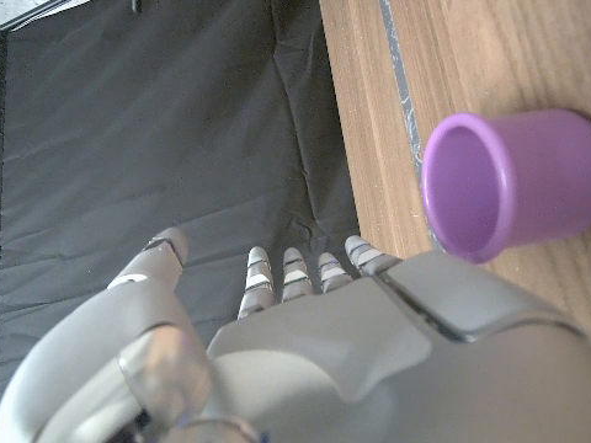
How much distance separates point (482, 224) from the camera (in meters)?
0.146

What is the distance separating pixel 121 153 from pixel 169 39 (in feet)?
0.916

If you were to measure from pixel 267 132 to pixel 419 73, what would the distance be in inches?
14.70

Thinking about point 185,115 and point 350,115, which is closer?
point 350,115

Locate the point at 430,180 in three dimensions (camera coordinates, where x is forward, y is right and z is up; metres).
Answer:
(0.160, 0.070, 0.020)

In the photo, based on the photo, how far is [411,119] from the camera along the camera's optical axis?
26.3 cm

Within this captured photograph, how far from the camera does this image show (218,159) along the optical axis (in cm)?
56.9

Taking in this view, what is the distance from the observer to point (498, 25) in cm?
15.8

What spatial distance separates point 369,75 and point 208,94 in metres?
0.389

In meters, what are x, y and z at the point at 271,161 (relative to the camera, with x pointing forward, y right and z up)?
(0.560, -0.052, 0.112)

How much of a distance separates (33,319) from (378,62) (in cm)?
78.9

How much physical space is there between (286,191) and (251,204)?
0.073m

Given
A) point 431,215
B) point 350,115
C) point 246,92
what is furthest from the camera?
point 246,92

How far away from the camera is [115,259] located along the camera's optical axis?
0.542 meters

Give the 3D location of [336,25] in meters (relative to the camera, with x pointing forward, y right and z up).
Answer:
(0.477, 0.064, 0.299)

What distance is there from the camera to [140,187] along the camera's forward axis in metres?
0.569

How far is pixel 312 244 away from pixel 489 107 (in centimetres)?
37.6

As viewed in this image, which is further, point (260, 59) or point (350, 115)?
point (260, 59)

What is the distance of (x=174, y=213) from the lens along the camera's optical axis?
0.553 meters

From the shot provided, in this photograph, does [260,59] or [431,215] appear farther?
[260,59]

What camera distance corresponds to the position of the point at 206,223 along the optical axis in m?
0.544

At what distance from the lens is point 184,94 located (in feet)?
1.983

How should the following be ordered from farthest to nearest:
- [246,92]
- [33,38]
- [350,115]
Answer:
[33,38] → [246,92] → [350,115]
